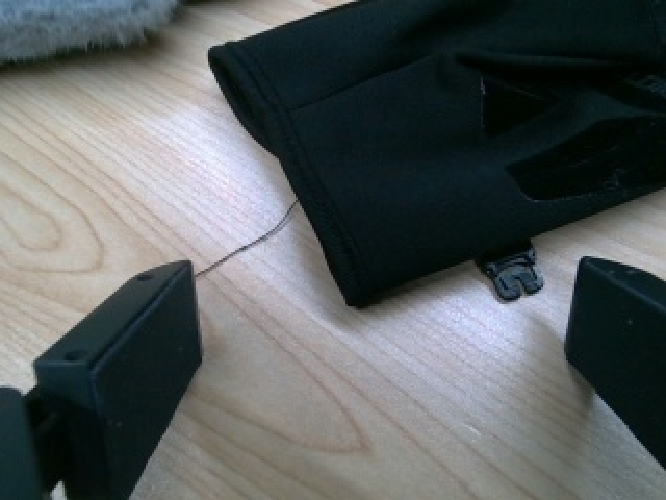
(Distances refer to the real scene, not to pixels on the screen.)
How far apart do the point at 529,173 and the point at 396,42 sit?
0.163 feet

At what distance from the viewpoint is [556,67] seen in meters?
0.124

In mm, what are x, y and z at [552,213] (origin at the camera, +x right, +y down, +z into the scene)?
(50, -8, 102)

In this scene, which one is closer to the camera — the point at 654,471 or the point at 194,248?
the point at 654,471

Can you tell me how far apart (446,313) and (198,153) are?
0.080 meters

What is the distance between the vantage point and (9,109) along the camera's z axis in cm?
13.8

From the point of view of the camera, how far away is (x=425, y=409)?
0.094m

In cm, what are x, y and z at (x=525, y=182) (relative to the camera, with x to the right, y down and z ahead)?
(4.5, -1.6, 10.5)

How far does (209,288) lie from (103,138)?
0.198ft

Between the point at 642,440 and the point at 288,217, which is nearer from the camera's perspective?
the point at 642,440

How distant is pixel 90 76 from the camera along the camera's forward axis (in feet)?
0.475

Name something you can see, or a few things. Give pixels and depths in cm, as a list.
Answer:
- black glove (527,115): 12.1 cm

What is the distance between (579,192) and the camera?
103 millimetres

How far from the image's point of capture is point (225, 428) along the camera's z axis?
0.306 feet

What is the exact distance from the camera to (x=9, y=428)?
51mm

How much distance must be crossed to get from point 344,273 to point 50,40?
11.9cm

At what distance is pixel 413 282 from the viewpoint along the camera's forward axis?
0.356ft

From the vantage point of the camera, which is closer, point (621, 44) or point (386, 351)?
point (386, 351)
